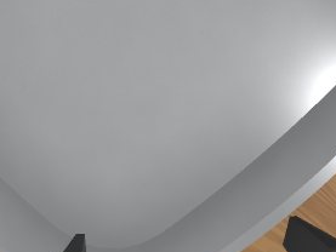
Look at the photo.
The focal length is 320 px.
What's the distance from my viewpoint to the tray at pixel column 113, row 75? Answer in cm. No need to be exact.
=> 12 cm from the camera.
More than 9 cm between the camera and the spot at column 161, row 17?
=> yep
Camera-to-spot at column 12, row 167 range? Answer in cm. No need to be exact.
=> Roughly 13 cm from the viewpoint.
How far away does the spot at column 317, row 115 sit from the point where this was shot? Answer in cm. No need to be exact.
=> Its depth is about 13 cm.
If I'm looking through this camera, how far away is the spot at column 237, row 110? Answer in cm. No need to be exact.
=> It's about 14 cm away.
